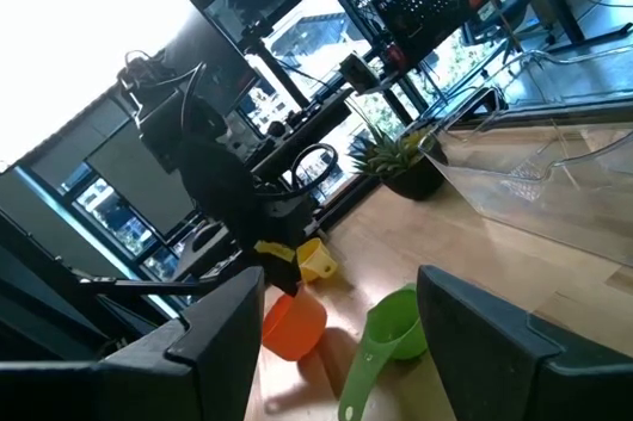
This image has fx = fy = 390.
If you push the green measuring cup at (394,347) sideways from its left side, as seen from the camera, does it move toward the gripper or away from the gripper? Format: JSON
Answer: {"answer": "away from the gripper"}
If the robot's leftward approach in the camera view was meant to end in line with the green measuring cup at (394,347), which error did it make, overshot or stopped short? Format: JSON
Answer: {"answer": "overshot"}
